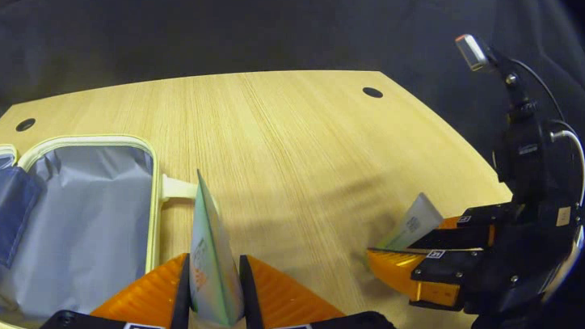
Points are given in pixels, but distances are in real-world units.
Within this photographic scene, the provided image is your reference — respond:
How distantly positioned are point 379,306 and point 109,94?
26.77 inches

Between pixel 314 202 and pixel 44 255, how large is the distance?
0.371 metres

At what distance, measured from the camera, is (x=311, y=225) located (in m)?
0.325

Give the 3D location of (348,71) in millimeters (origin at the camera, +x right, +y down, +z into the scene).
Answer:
(181, -302, 714)

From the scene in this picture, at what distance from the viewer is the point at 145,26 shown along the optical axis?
1.311 feet

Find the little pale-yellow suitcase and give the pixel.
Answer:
(56, 216)

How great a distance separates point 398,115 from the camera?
569 millimetres

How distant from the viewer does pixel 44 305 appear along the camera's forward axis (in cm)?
14.7

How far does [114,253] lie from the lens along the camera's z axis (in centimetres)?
23.3

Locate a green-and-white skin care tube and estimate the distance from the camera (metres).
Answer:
[211,256], 0.106 metres

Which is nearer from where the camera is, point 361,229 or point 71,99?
point 361,229

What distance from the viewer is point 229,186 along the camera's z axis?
1.146 feet

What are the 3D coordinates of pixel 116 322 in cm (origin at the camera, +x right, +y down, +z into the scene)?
(-5.1, 6.2, 5.6)

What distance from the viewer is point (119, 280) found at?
21.2 centimetres

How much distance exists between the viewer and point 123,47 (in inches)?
16.31

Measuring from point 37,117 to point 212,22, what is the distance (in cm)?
49.1

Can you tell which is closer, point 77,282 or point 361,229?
point 77,282

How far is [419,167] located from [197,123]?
1.399 feet
